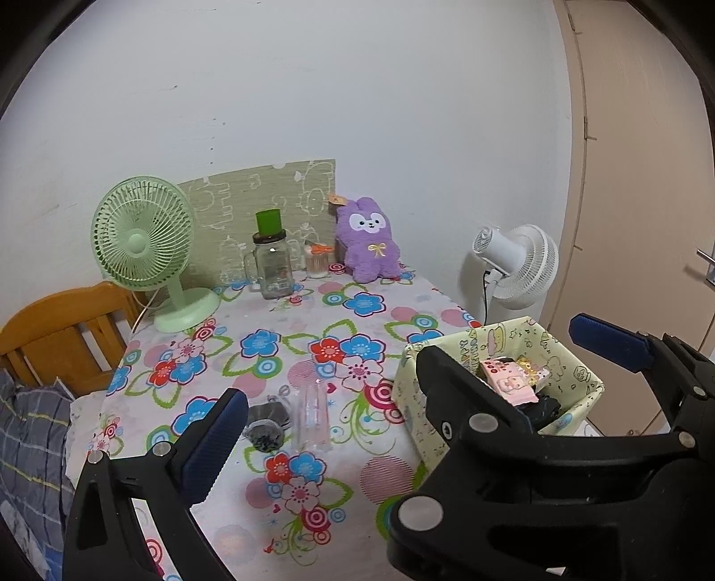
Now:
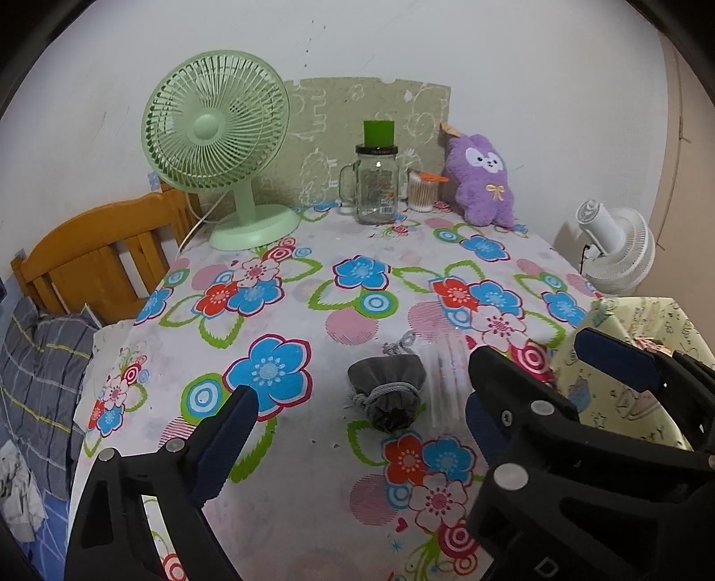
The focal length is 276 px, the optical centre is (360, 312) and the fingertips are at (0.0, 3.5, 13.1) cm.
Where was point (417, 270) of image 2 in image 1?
[301, 336]
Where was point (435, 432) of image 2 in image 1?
[297, 451]
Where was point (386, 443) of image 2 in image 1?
[267, 459]
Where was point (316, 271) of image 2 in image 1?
[228, 346]
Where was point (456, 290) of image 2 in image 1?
[329, 348]
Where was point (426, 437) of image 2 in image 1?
[292, 454]
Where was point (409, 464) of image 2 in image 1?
[280, 471]
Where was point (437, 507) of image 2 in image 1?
[299, 498]
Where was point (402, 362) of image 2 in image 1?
[268, 407]
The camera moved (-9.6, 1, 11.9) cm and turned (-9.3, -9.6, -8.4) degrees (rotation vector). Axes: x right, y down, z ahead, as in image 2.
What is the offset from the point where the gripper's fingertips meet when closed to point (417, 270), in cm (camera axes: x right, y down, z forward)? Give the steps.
In image 1: (301, 336)
Lens distortion: small
Corrected for the turn = (301, 336) rotated by (9.3, 9.6, 8.4) degrees = (348, 286)
Disparity in x = 348 - 417 = -69 px
Pixels from centre = 348 - 360 = -12 px
Depth = (focal length * move right - pixels from centre * move ahead) / disparity = (276 * (-9.6) - (-12) * 11.9) / (-69) = (-2649.6 - (-142.8)) / (-69) = -2506.8 / (-69) = 36.3 cm
Right of the camera: about 7.7 cm
Down from the camera: about -5.7 cm
From the fingertips = (right, down, depth) - fingertips = (7.7, -5.7, 36.3) - (0.0, 3.5, 13.1) = (7.7, -9.2, 23.2) cm
Would the fingertips close on that exact spot? no
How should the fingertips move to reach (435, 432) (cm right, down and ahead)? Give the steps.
In image 1: (297, 451)
Lens distortion: too large to triangulate
Estimated depth: about 19.0 cm
Right of the camera: about 5.7 cm
Down from the camera: about 9.1 cm
From the fingertips = (right, down, depth) - fingertips = (5.7, 9.1, 19.0) - (0.0, 3.5, 13.1) = (5.7, 5.6, 5.9) cm
Would the fingertips close on that exact spot? no
